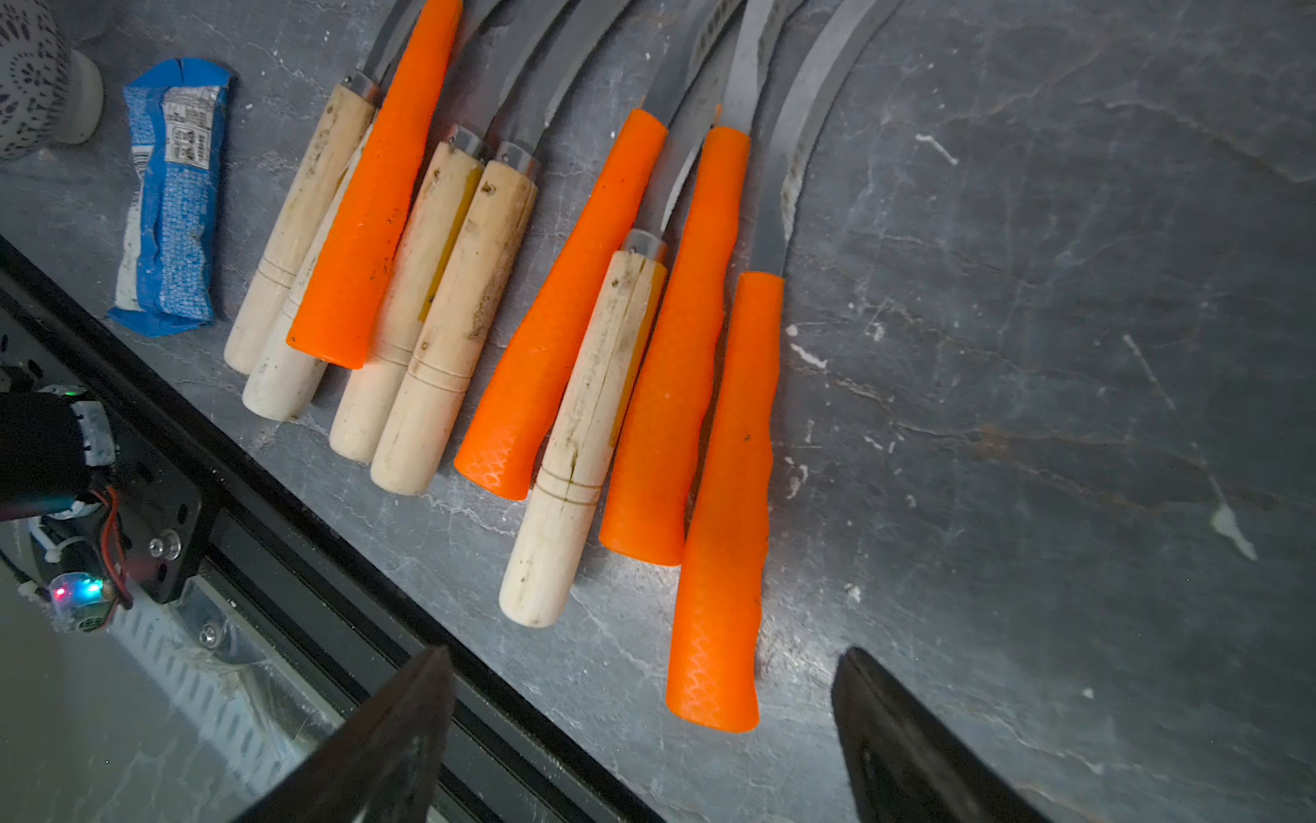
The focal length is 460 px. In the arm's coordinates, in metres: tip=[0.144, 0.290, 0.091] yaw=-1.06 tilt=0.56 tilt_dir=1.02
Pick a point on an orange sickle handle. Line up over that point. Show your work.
Orange sickle handle: pixel (720, 595)
Where the gripper would land: (704, 574)
Offset right in the image ~ 0.006 m
Offset up in the image ~ -0.007 m
Image right, in the arm's axes = (cos(yaw), sin(yaw)) = (cos(-1.06), sin(-1.06)) = (0.489, -0.872)
Image up, in the arm's axes = (-sin(yaw), cos(yaw)) = (0.872, 0.489)
Move = offset right * image right + offset up * image up = 0.006 * (0.489, -0.872) + (-0.007) * (0.872, 0.489) = (-0.003, -0.009) m
New position = tip + move = (0.144, 0.290) + (-0.003, -0.009) = (0.141, 0.281) m
Length of the move = sqrt((-0.003)**2 + (-0.009)**2) = 0.009 m
Already lined up (within 0.02 m)? 0.009 < 0.02, so yes
